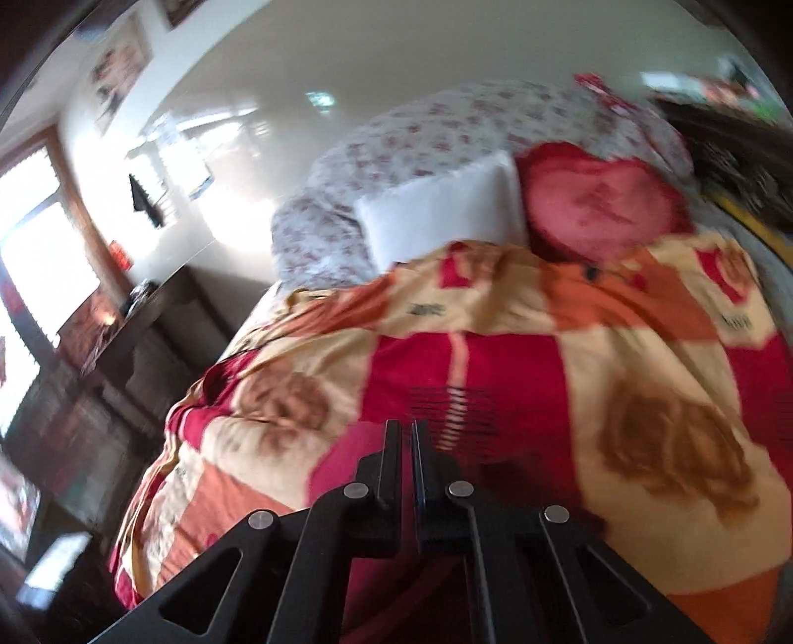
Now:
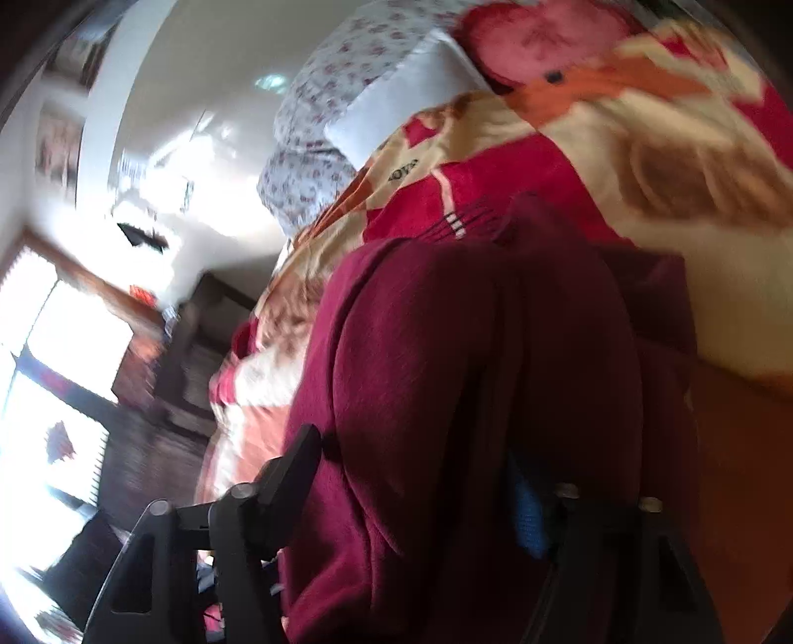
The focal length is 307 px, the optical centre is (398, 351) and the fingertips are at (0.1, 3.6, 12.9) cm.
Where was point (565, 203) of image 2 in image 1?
[550, 428]
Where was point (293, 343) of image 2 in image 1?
[280, 437]
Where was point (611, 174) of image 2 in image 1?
[596, 416]
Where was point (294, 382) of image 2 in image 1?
[279, 483]
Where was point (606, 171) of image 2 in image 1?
[592, 412]
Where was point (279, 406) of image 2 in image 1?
[254, 491]
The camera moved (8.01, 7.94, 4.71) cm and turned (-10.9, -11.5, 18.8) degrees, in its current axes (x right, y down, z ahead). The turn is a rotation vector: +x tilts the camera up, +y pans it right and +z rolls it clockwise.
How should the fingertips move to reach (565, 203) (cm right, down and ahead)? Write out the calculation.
Same point in image 1: (550, 428)
Lens distortion: too large to triangulate
Estimated depth ≈ 18.6 cm
Right of the camera ≈ 12.6 cm
Down from the camera ≈ -11.2 cm
From the fingertips = (right, down, depth) - fingertips = (12.6, -11.2, 18.6) - (0.1, 3.6, 12.9) = (12.5, -14.8, 5.7) cm
Between the fingers? no
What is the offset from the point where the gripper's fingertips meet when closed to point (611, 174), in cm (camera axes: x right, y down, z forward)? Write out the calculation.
Same point in image 1: (596, 416)
Lens distortion: too large to triangulate
Estimated depth ≈ 15.5 cm
Right of the camera ≈ 15.6 cm
Down from the camera ≈ -13.0 cm
From the fingertips = (right, down, depth) - fingertips = (15.6, -13.0, 15.5) - (0.1, 3.6, 12.9) = (15.5, -16.6, 2.6) cm
Between the fingers? no
